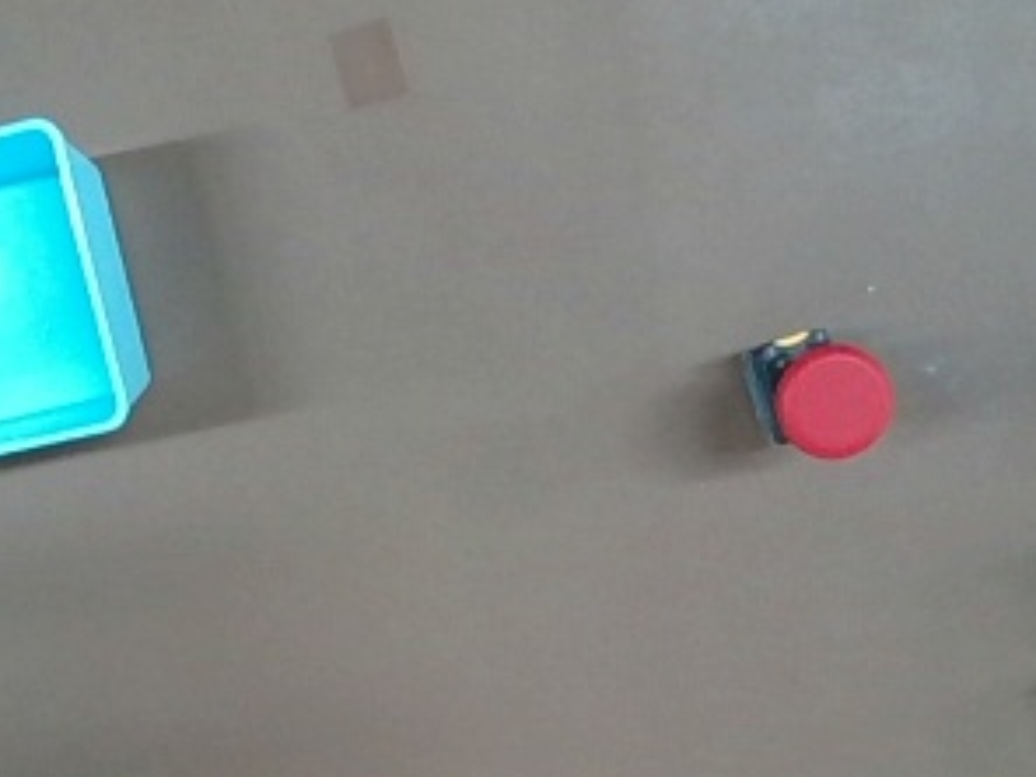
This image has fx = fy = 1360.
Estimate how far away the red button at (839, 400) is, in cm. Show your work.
True size: about 3.9 cm
Edges: (775, 400), (894, 400)
Size in the image = 894 - 775 = 119 px
Depth = focal length * true size / size in the image = 1360 * 3.9 / 119 = 44.6 cm
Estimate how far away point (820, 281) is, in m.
0.522
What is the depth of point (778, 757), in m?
0.549
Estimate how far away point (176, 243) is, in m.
0.529
